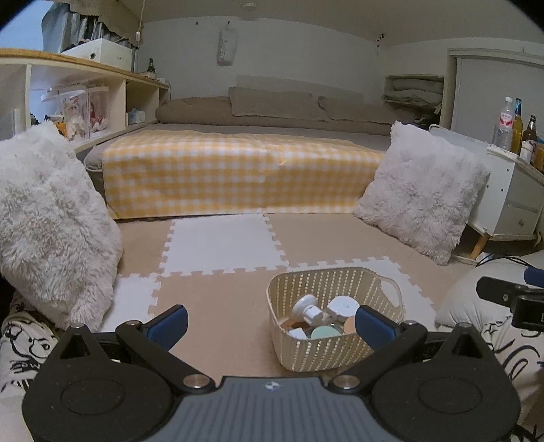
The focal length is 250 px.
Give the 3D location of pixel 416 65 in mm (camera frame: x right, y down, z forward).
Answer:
(1222, -1533, 1442)

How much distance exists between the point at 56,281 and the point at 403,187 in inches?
33.54

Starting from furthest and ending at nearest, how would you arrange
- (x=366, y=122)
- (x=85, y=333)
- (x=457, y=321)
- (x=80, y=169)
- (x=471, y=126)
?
1. (x=366, y=122)
2. (x=471, y=126)
3. (x=80, y=169)
4. (x=457, y=321)
5. (x=85, y=333)

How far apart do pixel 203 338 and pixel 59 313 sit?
0.25 m

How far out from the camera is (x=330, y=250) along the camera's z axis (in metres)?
0.65

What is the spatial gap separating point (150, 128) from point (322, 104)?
4.563 ft

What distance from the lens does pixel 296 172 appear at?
2.429 ft

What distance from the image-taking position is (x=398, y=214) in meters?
0.69

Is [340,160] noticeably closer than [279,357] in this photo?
No

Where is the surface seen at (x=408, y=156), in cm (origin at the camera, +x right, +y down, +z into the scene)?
(42.2, -28.1, 65.8)

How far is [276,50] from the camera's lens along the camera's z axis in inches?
64.82

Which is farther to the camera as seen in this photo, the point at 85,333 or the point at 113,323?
the point at 113,323

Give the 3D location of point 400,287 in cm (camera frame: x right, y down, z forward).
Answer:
(29.8, 9.1, 52.5)

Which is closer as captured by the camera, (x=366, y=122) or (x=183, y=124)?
(x=183, y=124)

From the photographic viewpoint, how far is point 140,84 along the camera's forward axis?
43.51 inches

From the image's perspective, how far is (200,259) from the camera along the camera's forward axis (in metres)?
0.58

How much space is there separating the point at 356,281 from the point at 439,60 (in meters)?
2.02

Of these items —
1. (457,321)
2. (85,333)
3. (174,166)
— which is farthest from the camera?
(174,166)

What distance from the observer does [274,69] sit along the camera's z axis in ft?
5.73

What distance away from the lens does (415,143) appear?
645 millimetres

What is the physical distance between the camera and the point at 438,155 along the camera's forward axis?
588mm

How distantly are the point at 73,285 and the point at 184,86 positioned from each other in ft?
6.40

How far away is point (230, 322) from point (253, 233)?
32.4cm
